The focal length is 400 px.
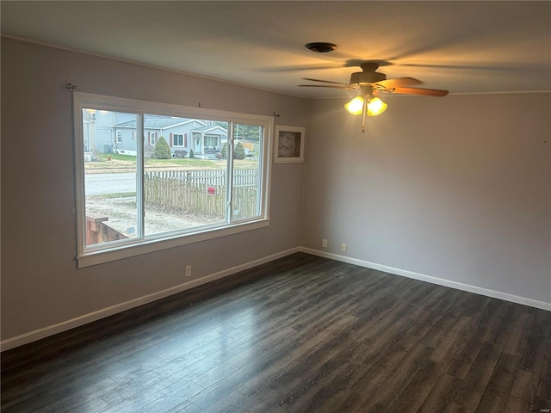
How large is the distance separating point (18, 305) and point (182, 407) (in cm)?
164

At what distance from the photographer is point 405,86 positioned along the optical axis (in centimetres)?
325

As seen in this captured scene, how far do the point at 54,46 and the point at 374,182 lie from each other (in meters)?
4.04

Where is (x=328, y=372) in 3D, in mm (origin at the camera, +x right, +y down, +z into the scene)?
(410, 1291, 3102)

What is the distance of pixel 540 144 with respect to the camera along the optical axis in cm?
438

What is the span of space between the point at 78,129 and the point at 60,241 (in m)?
0.96

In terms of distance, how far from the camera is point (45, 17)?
234 centimetres

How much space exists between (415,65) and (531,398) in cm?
263

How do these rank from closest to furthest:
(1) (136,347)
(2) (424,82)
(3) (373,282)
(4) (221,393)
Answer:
(4) (221,393), (1) (136,347), (2) (424,82), (3) (373,282)

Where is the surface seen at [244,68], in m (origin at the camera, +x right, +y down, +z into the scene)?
(-0.29, -1.29, 3.74)

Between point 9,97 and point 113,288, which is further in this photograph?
point 113,288

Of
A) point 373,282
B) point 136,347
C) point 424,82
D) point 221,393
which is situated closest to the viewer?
point 221,393

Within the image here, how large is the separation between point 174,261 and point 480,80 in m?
3.60

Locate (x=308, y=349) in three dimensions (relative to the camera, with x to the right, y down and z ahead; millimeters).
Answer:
(285, 1233, 3441)

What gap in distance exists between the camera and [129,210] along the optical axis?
4008mm

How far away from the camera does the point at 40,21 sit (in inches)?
96.1

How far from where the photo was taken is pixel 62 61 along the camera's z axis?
321 centimetres

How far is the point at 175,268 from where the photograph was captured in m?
4.44

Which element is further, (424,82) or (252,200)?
(252,200)

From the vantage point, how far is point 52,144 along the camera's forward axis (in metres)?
3.23

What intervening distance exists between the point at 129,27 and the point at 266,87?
2.68 m

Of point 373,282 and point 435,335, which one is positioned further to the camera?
point 373,282

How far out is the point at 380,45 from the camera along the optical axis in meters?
2.54
